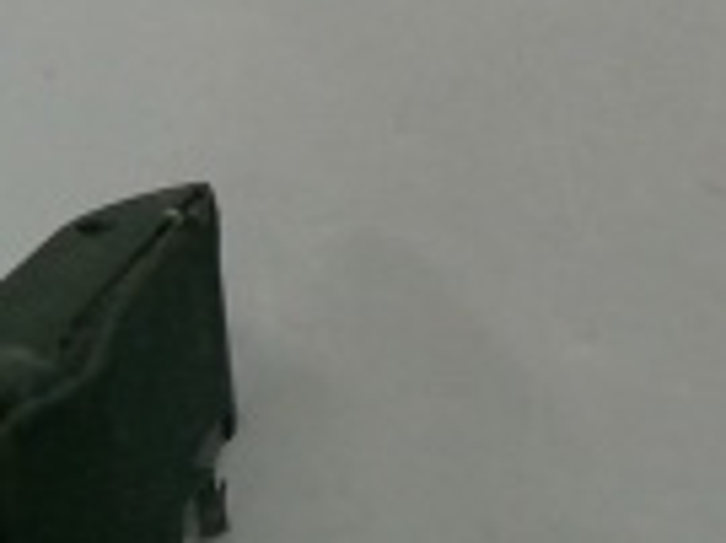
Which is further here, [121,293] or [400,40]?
[400,40]

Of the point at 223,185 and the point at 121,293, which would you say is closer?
the point at 121,293

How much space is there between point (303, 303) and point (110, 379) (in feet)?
0.095

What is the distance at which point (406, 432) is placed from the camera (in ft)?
0.313

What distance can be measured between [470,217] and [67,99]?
0.039 m

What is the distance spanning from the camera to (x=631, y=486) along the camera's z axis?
9.1 cm

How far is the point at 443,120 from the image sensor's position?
106 mm

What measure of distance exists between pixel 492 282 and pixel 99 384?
0.037m

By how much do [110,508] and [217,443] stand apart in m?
0.021

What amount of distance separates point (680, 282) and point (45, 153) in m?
0.057

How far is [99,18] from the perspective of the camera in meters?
0.118

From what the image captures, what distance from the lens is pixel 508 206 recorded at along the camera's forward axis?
0.332 feet

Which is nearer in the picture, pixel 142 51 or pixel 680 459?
pixel 680 459

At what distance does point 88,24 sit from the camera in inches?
4.62

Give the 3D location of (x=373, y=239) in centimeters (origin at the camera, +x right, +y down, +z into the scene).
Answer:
(0.1, -0.3, 10.2)

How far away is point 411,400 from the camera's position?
96mm

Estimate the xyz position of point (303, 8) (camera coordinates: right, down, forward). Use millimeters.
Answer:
(-5, -26, 116)

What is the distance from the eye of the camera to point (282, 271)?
4.03 inches

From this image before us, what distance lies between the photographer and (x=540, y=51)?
4.30 inches

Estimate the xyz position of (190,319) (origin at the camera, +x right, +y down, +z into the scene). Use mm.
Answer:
(-12, 3, 89)
